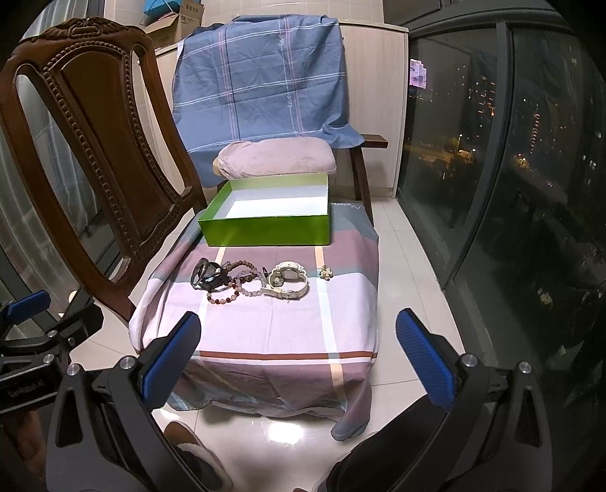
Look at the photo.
### quick check: the white watch seen at x=287, y=280 or the pink pillow seen at x=276, y=157 closer to cam?
The white watch.

### I'd like the distance from the camera to the small brooch seen at x=325, y=273. Round it.
40 cm.

### The surface at x=225, y=140 — depth? Round it.
107 cm.

### The surface at x=283, y=88 vs the open green box seen at x=264, y=226, which is nearer the lens?
The open green box seen at x=264, y=226.

### I want to know how far the surface at x=449, y=318 is from the open green box seen at x=264, y=226. Round it.
79 cm.

### From this vantage point, how far off is the surface at x=135, y=212? Round it.
36 cm.

### camera to the surface at x=395, y=349 distance pls
Round it.
69 cm.

